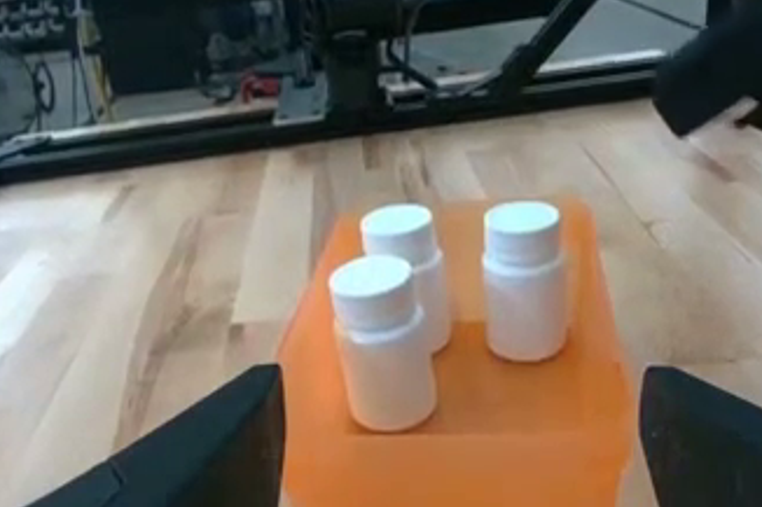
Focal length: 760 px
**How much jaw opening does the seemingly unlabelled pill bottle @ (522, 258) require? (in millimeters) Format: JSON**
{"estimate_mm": 38}

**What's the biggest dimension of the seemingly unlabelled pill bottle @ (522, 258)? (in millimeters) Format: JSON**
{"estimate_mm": 79}

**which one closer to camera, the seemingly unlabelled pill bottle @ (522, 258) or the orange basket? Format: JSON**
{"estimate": "orange basket"}

